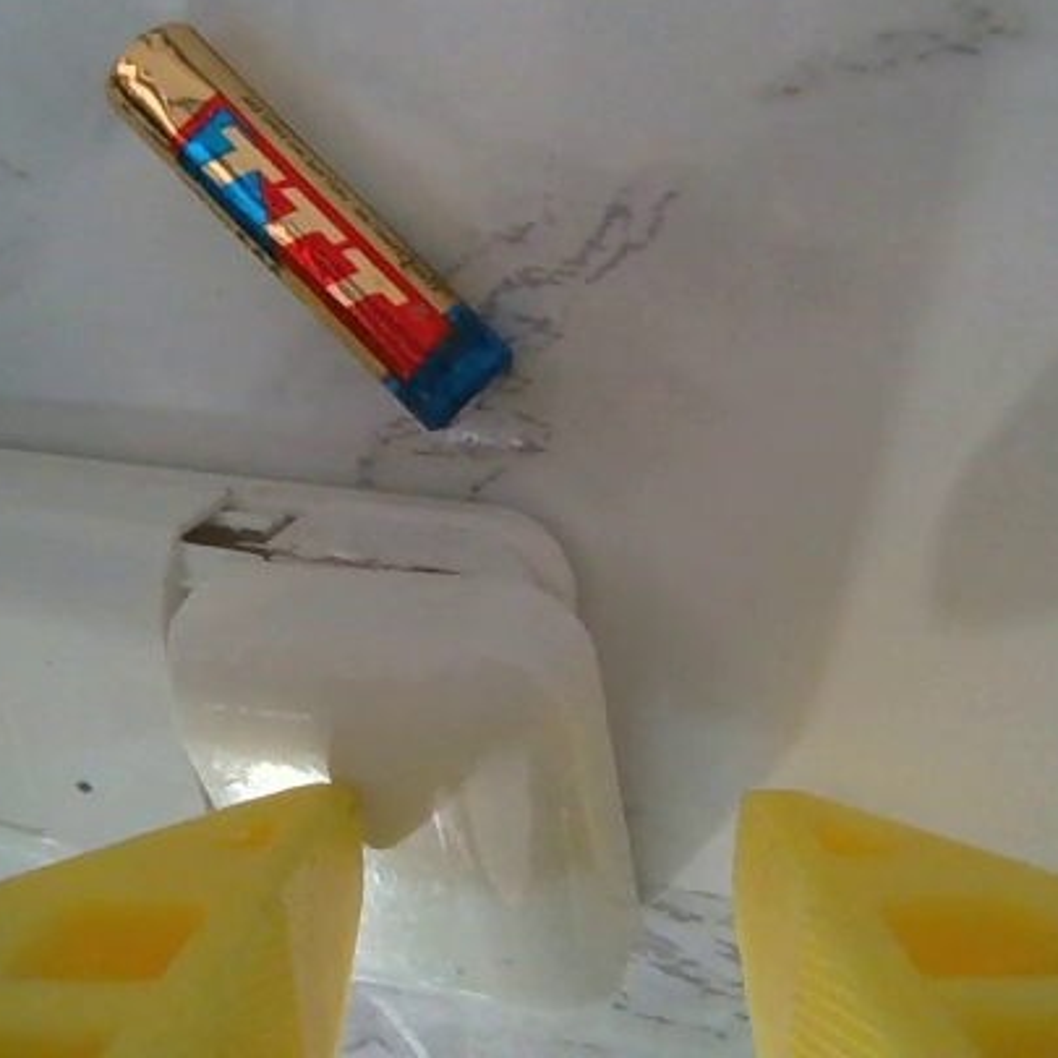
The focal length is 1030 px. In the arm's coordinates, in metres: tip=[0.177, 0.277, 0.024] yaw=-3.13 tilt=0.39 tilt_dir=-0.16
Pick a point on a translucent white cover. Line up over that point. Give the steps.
Translucent white cover: pixel (492, 821)
Where the gripper would land: (549, 836)
Offset right in the image ≈ -0.004 m
Offset up in the image ≈ 0.003 m
Image right, in the arm's axes = (cos(yaw), sin(yaw)) = (cos(-3.13), sin(-3.13)) = (-1.000, -0.012)
Image up, in the arm's axes = (-sin(yaw), cos(yaw)) = (0.012, -1.000)
Move = offset right × image right + offset up × image up = -0.004 × (-1.000, -0.012) + 0.003 × (0.012, -1.000) = (0.004, -0.003) m
Target = tip + move = (0.177, 0.277) + (0.004, -0.003) = (0.181, 0.274) m
Distance to move = √(0.004² + (-0.003)²) = 0.005 m
Already lined up (within 0.02 m)? 0.005 < 0.02, so yes
